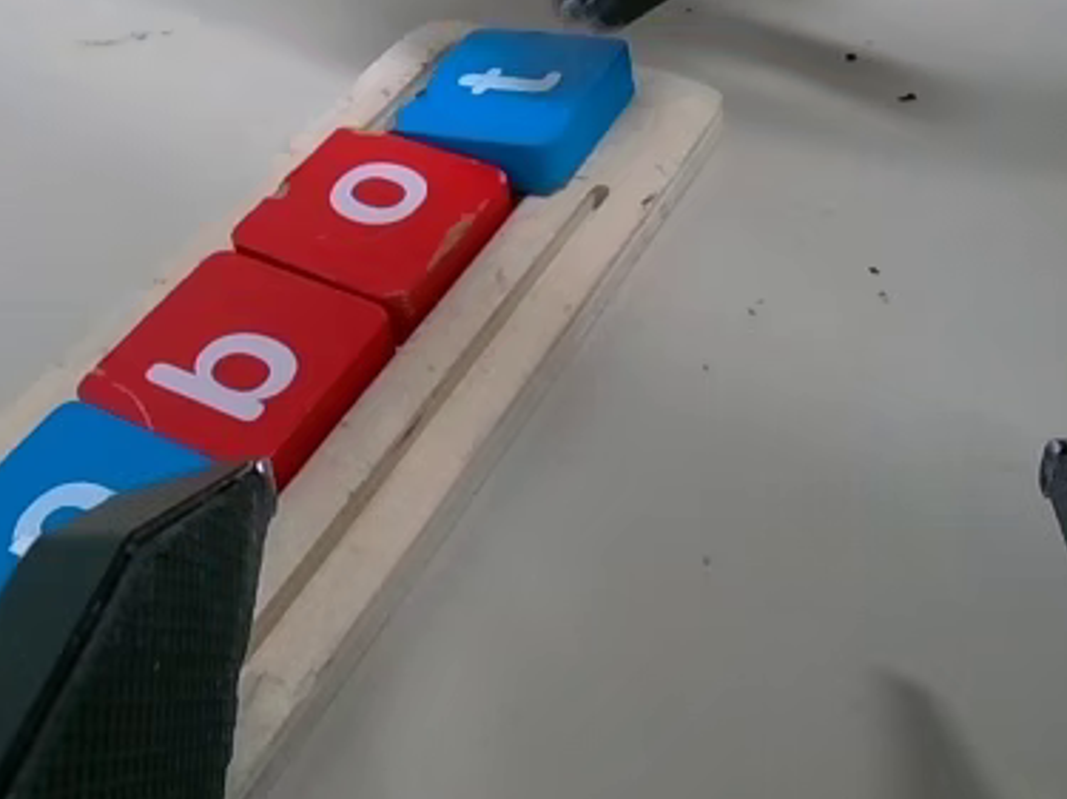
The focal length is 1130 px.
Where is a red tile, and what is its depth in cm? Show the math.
Position in the image: (251, 362)
Edges: (143, 320), (352, 404)
Apparent size = sqrt((352 - 143)^2 + (404 - 320)^2) = 225 px
True size ≈ 3.0 cm
Depth = focal length * true size / apparent size = 1130 * 3.0 / 225 = 15.1 cm
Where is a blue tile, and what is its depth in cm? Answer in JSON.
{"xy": [81, 456], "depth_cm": 13.2}
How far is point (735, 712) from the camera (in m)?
0.12
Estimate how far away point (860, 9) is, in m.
0.21
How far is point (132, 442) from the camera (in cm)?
13.4
